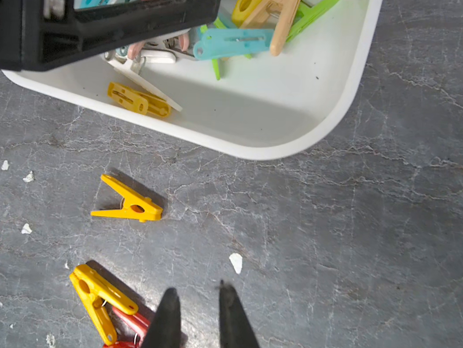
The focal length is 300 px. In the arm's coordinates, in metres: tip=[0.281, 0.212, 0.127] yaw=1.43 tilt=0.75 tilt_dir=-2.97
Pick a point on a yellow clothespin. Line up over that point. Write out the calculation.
Yellow clothespin: at (138, 208)
Where the gripper would land: (241, 259)
Gap right in the picture ≈ -0.076 m
Gap up in the picture ≈ 0.032 m
Picture right, in the arm's axes = (cos(yaw), sin(yaw)) = (cos(1.43), sin(1.43)) = (0.140, 0.990)
Picture up, in the arm's axes = (-sin(yaw), cos(yaw)) = (-0.990, 0.140)
Move = gap right * picture right + gap up * picture up = -0.076 * (0.140, 0.990) + 0.032 * (-0.990, 0.140) = (-0.042, -0.071) m
New position = tip + move = (0.281, 0.212) + (-0.042, -0.071) = (0.239, 0.141) m
Distance to move = sqrt((-0.042)^2 + (-0.071)^2) = 0.082 m
Already lined up (within 0.02 m)? 0.082 >= 0.02, so no
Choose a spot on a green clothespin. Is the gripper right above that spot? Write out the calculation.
Green clothespin: at (308, 14)
Where the gripper would land: (241, 259)
Gap right in the picture ≈ 0.055 m
Gap up in the picture ≈ 0.156 m
Picture right, in the arm's axes = (cos(yaw), sin(yaw)) = (cos(1.43), sin(1.43)) = (0.140, 0.990)
Picture up, in the arm's axes = (-sin(yaw), cos(yaw)) = (-0.990, 0.140)
Move = gap right * picture right + gap up * picture up = 0.055 * (0.140, 0.990) + 0.156 * (-0.990, 0.140) = (-0.147, 0.076) m
New position = tip + move = (0.281, 0.212) + (-0.147, 0.076) = (0.134, 0.288) m
Distance to move = sqrt((-0.147)^2 + 0.076^2) = 0.165 m
Lined up (within 0.02 m)? 0.165 >= 0.02, so no
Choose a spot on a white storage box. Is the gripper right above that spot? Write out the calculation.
White storage box: at (259, 115)
Where the gripper would land: (241, 259)
Gap right in the picture ≈ 0.016 m
Gap up in the picture ≈ 0.093 m
Picture right, in the arm's axes = (cos(yaw), sin(yaw)) = (cos(1.43), sin(1.43)) = (0.140, 0.990)
Picture up, in the arm's axes = (-sin(yaw), cos(yaw)) = (-0.990, 0.140)
Move = gap right * picture right + gap up * picture up = 0.016 * (0.140, 0.990) + 0.093 * (-0.990, 0.140) = (-0.090, 0.029) m
New position = tip + move = (0.281, 0.212) + (-0.090, 0.029) = (0.191, 0.241) m
Distance to move = sqrt((-0.090)^2 + 0.029^2) = 0.095 m
Lined up (within 0.02 m)? 0.095 >= 0.02, so no
